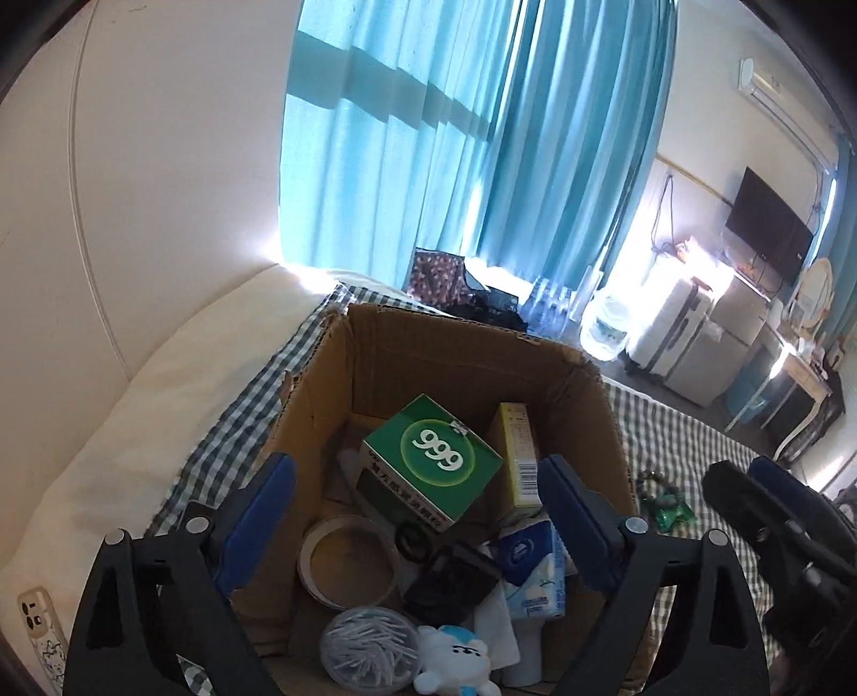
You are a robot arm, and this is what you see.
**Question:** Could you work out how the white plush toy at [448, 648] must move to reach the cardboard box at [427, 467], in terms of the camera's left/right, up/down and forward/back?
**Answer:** left 12 millimeters, up 99 millimeters and forward 84 millimeters

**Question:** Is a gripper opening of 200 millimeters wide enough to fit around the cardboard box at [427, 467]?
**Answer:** yes

